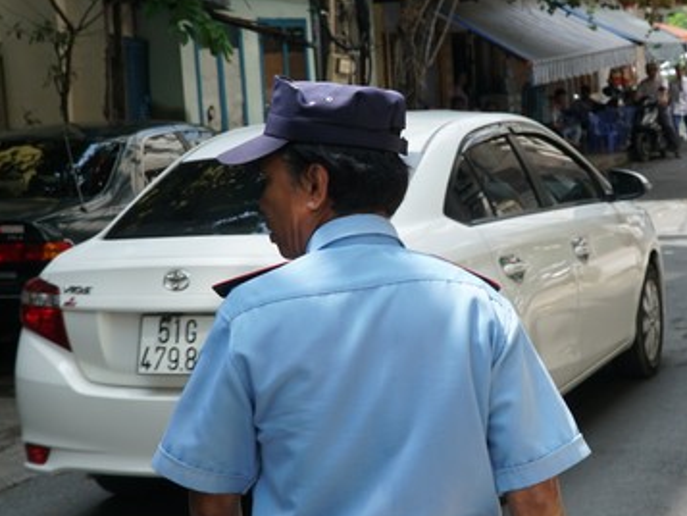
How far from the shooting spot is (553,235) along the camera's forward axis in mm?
7404

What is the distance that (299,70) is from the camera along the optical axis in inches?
913

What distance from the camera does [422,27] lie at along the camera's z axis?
26.4m

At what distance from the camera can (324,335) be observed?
2493mm

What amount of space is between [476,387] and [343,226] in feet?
1.06

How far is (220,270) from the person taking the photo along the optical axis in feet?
19.7

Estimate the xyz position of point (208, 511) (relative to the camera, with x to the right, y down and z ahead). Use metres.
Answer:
(-0.22, 0.41, 2.73)

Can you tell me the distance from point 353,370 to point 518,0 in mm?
30020

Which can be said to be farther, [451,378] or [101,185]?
[101,185]

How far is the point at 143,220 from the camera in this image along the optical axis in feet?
22.7

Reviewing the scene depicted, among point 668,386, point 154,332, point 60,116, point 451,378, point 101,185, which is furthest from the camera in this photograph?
point 60,116

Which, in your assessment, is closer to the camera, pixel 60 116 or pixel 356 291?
pixel 356 291

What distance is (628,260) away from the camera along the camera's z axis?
27.6ft

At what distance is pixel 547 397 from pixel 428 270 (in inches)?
11.0

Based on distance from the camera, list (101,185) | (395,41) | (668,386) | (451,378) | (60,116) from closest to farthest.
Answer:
(451,378)
(668,386)
(101,185)
(60,116)
(395,41)

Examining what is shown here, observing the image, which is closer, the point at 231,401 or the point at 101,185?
the point at 231,401

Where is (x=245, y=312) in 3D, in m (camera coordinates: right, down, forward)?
(-0.15, 0.08, 2.55)

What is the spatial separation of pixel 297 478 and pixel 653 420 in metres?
5.74

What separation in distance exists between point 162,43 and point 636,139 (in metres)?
13.0

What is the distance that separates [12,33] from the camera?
1779 centimetres

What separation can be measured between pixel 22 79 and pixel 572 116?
15.4 m

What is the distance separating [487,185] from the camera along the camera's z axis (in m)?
7.15

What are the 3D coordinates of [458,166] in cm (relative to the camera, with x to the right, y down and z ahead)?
(49, -38, 699)
